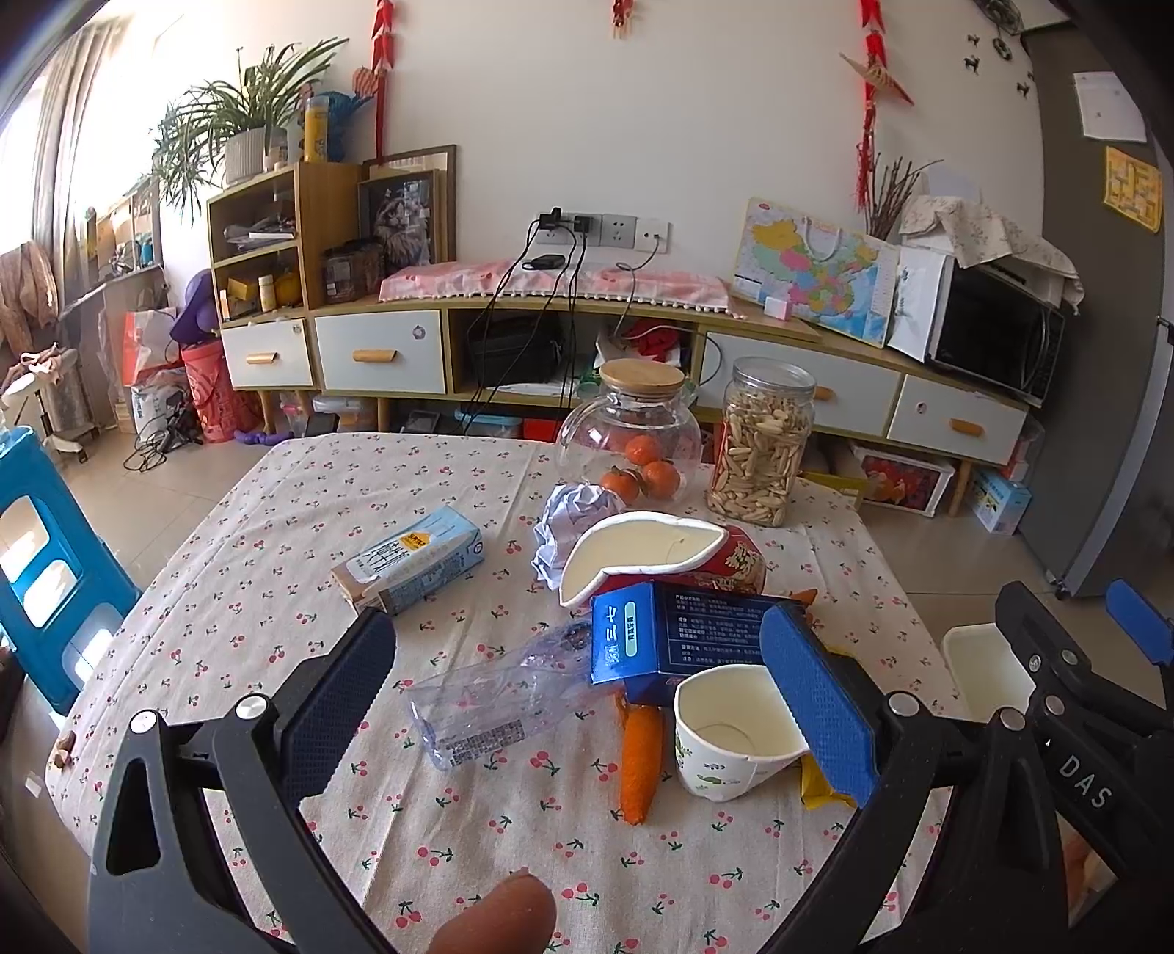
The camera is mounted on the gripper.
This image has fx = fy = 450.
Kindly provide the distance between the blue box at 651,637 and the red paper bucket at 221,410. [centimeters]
158.3 centimeters
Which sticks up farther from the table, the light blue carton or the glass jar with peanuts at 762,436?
The glass jar with peanuts
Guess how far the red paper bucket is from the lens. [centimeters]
115.6 centimeters
